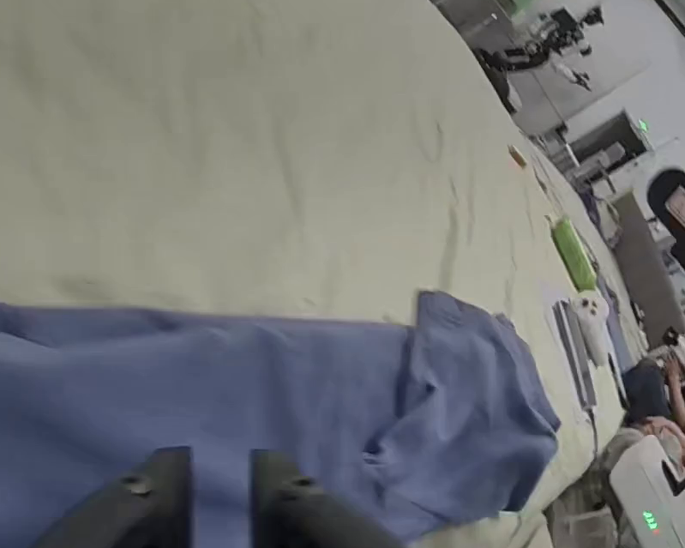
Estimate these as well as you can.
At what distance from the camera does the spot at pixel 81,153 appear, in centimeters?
About 19.1 cm from the camera.
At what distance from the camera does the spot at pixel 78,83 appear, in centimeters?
About 20.2 cm from the camera.
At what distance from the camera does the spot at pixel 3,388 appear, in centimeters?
About 12.3 cm from the camera.
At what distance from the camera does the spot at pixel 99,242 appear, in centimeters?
About 18.4 cm from the camera.
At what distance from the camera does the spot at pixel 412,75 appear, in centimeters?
About 64.8 cm from the camera.
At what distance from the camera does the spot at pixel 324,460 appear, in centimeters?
About 22.3 cm from the camera.
